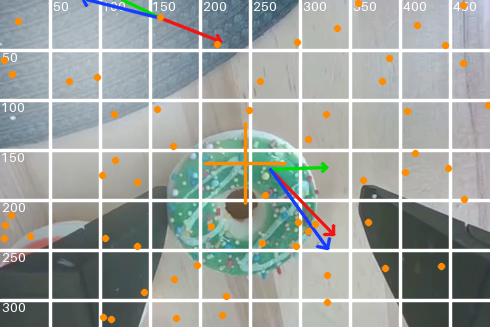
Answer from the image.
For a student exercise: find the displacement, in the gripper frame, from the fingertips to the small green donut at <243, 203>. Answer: left by 0.4in; up by 0.0in; forward by 0.0in
